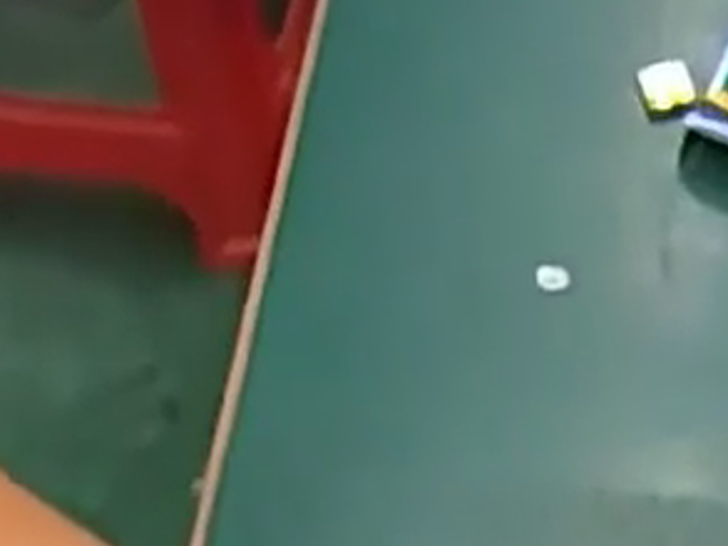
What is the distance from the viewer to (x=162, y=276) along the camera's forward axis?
1.459 meters

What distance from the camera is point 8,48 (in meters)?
1.676

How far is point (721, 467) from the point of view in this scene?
46.9 centimetres

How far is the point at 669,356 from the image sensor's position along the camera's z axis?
0.497 metres

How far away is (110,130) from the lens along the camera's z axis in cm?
139.9

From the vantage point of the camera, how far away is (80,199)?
148.4 centimetres

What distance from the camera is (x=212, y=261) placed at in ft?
4.685

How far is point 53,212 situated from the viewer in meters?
1.510

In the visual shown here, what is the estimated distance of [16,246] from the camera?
154.2 cm
